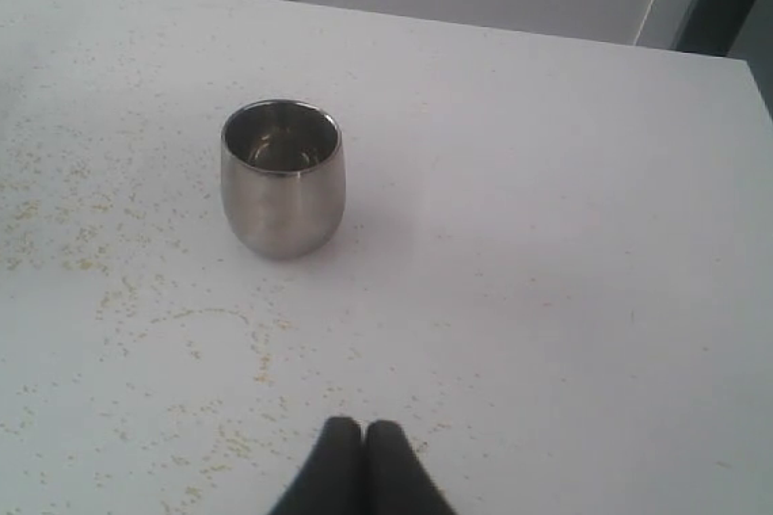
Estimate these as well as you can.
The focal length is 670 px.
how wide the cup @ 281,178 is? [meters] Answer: Approx. 0.07 m
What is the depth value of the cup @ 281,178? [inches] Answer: Approx. 14 in
